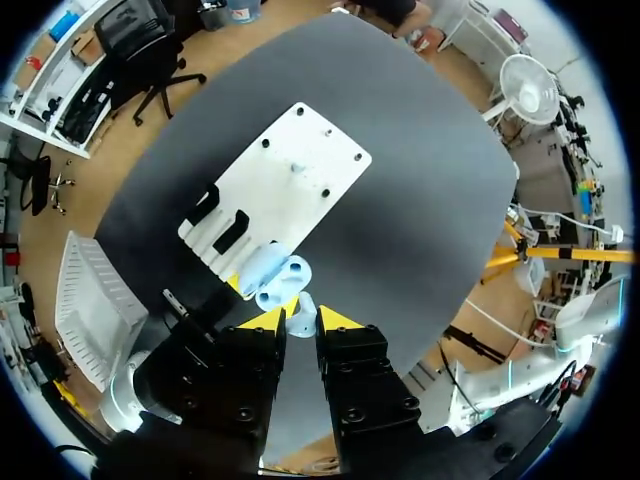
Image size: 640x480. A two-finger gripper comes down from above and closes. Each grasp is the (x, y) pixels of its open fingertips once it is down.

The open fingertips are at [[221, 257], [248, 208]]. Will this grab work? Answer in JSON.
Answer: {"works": true}

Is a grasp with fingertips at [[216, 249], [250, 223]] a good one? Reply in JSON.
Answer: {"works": false, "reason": "finger_hits_object"}

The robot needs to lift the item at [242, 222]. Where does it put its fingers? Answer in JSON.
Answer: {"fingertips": [[224, 223], [245, 243]]}

